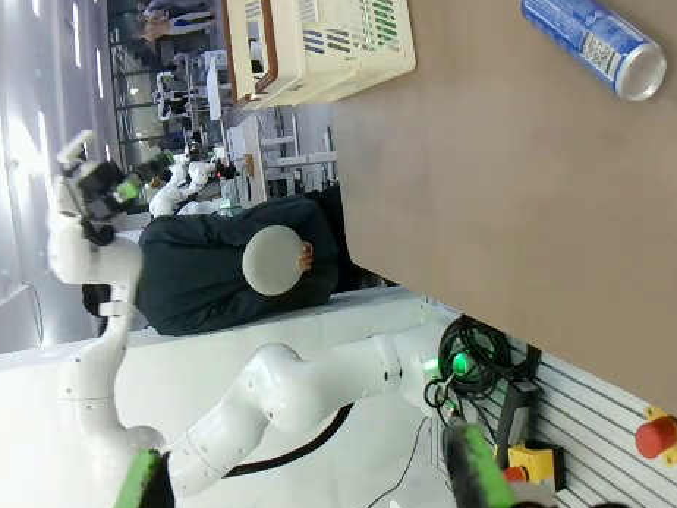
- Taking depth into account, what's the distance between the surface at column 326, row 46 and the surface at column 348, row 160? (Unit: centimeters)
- About 39.6 centimetres apart.
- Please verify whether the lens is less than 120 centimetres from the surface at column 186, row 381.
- nope
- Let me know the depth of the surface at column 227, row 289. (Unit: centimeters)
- I'd say 180.0 centimetres.
